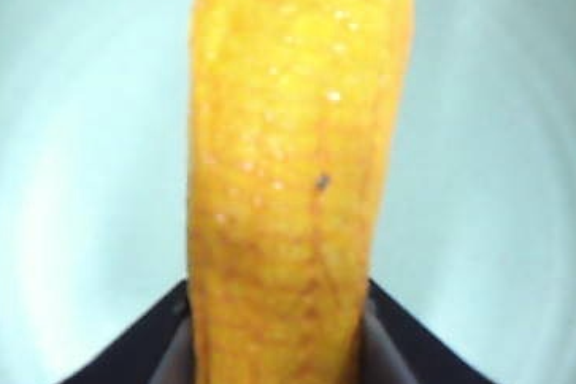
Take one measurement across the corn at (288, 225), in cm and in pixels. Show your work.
True span ≈ 2.8 cm
Endpoints: (188, 222), (374, 228)
Apparent span = sqrt((374 - 188)^2 + (228 - 222)^2) = 186 px
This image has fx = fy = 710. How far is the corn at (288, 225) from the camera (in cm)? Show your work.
Depth = focal length * true span / apparent span = 710 * 2.8 / 186 = 10.7 cm
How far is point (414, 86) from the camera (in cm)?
19.9
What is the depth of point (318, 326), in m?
0.106
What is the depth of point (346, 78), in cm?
10.1
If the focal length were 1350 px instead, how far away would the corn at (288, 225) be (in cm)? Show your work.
Depth = focal length * true span / apparent span = 1350 * 2.8 / 186 = 20.3 cm
